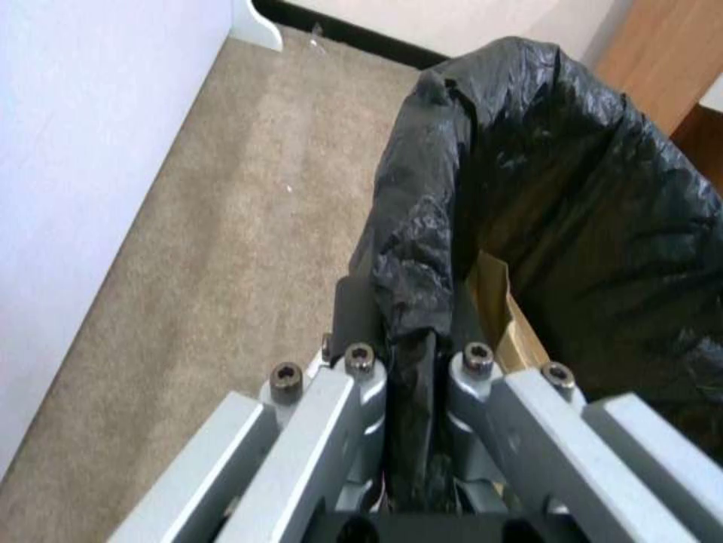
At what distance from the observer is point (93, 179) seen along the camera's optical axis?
1.558 ft

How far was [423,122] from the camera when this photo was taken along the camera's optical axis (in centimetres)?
13.0

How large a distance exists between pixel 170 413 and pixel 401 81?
2.834 ft

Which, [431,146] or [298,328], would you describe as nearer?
[431,146]

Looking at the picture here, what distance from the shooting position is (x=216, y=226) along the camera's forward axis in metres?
0.663

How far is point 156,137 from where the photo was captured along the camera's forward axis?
631 millimetres

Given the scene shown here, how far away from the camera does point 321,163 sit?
0.805 m

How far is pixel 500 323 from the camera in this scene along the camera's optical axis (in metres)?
0.213

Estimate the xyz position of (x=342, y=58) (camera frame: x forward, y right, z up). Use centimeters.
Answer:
(103.0, -4.9, 44.8)

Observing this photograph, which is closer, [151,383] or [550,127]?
[550,127]

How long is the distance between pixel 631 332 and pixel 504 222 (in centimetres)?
8.4

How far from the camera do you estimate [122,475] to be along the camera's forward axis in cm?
44.7

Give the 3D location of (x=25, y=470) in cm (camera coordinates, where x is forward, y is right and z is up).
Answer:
(42.9, -39.1, -17.4)

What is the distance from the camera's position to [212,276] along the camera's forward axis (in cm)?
61.2

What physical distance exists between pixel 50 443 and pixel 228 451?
0.530 meters

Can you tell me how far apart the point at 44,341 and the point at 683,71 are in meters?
1.184

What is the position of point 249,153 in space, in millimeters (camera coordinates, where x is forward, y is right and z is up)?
(771, -230, 186)

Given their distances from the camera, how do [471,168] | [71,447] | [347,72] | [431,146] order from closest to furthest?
[431,146]
[471,168]
[71,447]
[347,72]

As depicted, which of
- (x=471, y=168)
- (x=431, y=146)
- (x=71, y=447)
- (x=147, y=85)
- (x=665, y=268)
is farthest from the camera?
(x=147, y=85)

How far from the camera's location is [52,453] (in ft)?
1.453

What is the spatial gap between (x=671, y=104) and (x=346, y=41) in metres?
0.800

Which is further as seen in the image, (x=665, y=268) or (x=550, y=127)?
(x=665, y=268)

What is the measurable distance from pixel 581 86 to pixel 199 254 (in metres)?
0.600
